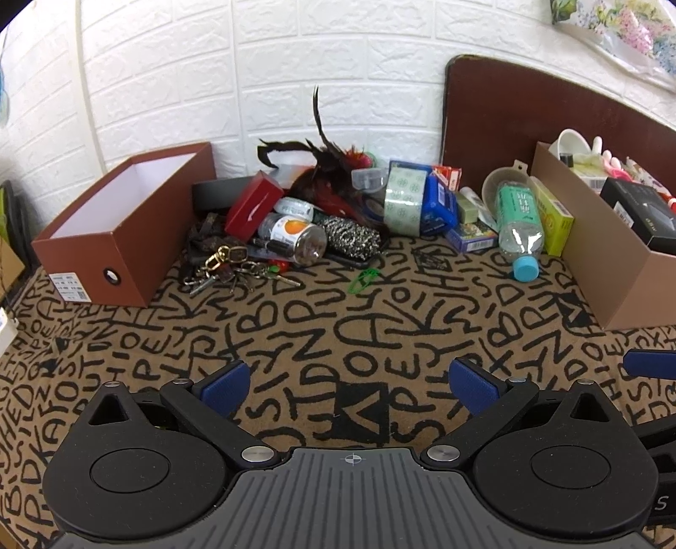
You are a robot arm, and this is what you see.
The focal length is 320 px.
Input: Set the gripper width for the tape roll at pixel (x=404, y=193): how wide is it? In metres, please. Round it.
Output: Approximately 0.04 m
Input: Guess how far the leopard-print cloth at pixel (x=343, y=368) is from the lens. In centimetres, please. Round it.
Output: Approximately 26 cm
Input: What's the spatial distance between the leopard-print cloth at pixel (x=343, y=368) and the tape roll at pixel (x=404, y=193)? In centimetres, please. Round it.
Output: Approximately 21 cm
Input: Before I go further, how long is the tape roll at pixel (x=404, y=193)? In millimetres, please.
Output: Approximately 83 mm
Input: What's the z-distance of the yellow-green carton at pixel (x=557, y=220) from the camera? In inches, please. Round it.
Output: Approximately 13 in
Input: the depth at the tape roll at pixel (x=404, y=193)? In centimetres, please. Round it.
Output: Approximately 35 cm
